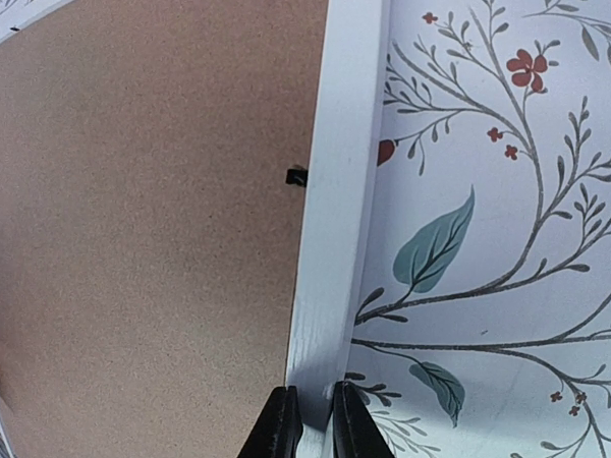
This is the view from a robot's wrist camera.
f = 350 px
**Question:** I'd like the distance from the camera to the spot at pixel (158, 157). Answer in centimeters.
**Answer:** About 11.4 cm

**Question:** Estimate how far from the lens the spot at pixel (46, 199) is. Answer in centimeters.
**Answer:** About 14.0 cm

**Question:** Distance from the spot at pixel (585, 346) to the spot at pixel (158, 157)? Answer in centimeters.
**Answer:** About 15.4 cm

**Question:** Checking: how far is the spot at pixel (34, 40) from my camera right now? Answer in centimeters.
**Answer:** About 14.2 cm

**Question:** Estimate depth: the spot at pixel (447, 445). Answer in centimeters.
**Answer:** About 9.5 cm

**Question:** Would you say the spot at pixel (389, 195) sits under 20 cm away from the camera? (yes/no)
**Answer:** Yes

